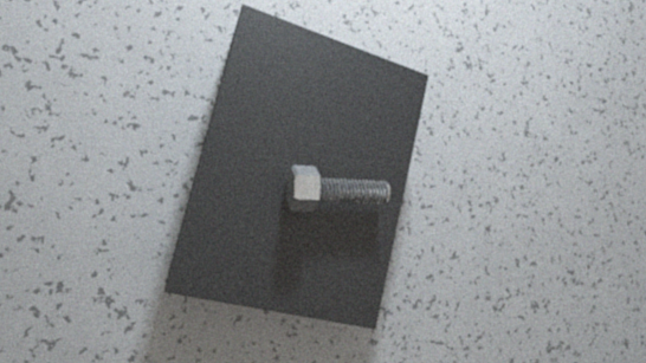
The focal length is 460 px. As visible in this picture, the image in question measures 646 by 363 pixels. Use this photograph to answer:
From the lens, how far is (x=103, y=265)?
38.8 centimetres

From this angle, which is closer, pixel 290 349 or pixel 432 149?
pixel 290 349

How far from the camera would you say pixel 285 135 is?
37.4cm

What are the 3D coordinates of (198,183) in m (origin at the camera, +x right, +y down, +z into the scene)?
(-0.095, 0.002, 0.351)

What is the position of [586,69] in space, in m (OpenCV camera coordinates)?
(0.330, -0.141, 0.564)

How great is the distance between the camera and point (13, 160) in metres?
0.374

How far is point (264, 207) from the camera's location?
0.364 m

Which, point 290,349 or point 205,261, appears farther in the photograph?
point 290,349

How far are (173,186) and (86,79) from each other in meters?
0.113

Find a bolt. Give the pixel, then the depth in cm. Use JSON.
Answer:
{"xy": [315, 189], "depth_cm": 34.5}

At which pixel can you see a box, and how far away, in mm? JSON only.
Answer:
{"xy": [252, 157], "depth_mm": 364}

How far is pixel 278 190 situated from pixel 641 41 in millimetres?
548

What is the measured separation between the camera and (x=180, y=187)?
410mm

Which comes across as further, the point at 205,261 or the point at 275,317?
the point at 275,317

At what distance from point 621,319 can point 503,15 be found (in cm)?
40.2

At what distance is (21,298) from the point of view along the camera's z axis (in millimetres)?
369

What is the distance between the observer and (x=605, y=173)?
56.2 cm

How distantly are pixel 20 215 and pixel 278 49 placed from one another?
24.6 cm

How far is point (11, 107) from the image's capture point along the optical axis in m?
0.376
